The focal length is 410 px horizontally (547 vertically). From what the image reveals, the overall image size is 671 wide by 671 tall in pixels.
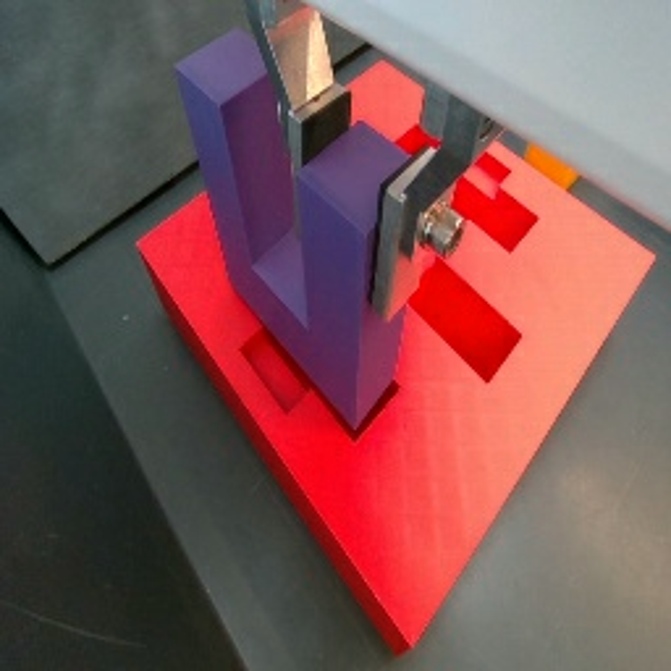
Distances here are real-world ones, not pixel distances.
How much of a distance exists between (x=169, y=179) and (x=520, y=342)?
0.298 meters

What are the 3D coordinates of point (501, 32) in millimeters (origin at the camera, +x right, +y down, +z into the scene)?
(27, -36, 63)

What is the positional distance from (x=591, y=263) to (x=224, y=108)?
0.727ft

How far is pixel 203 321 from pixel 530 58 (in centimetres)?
20.0

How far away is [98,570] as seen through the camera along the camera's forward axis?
0.166 m

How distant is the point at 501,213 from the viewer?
285 millimetres

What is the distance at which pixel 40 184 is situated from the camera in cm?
31.1

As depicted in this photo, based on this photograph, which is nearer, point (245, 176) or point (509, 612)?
point (245, 176)

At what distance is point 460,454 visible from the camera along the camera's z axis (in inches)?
7.77

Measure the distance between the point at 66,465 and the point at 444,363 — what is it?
190 mm

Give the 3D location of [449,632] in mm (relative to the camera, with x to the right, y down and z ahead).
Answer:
(63, 115, 211)

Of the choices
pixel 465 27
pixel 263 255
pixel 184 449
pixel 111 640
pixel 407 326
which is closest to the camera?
pixel 465 27

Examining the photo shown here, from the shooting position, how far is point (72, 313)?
30.4 cm

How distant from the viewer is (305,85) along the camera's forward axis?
0.419 ft

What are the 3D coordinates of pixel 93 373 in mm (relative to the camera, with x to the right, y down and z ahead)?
(-161, 18, 281)

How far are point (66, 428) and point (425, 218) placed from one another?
0.650 ft

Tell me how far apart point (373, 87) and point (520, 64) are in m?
0.289

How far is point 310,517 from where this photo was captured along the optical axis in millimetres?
209

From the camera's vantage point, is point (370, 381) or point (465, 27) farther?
point (370, 381)

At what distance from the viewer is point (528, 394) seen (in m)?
0.210

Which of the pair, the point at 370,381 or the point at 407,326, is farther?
the point at 407,326

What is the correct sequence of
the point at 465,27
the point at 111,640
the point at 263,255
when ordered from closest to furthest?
the point at 465,27 < the point at 111,640 < the point at 263,255

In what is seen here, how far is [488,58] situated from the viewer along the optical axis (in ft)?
0.219
